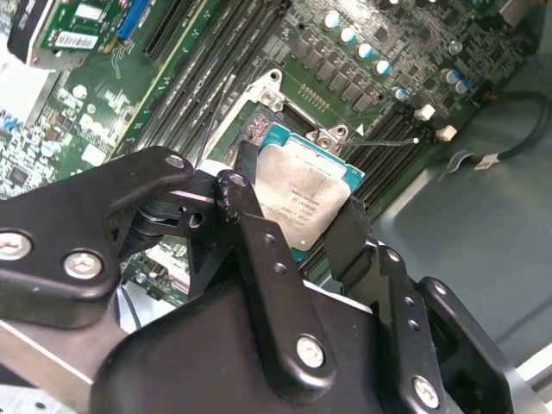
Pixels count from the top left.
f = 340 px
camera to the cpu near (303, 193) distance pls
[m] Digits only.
0.148
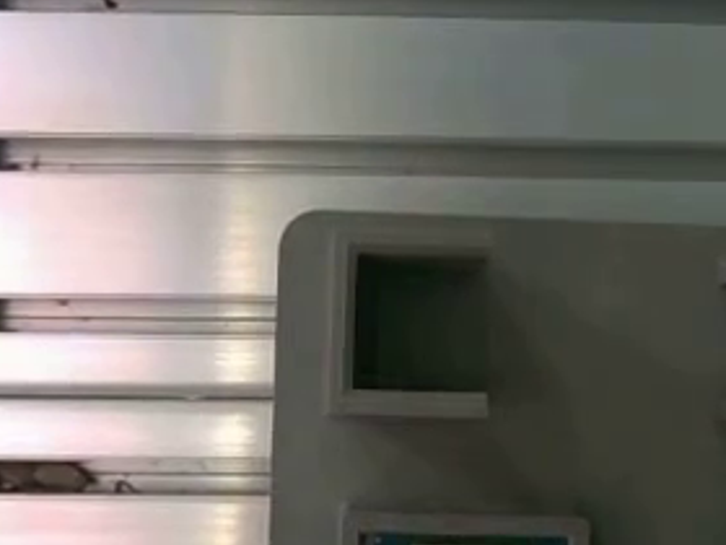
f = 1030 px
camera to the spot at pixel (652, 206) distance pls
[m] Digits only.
0.257
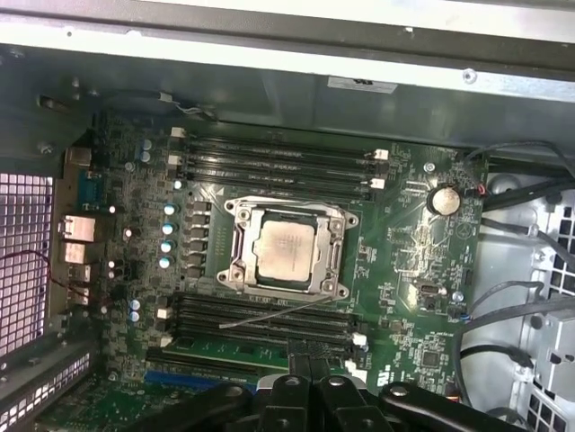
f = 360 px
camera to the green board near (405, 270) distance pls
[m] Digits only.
0.276
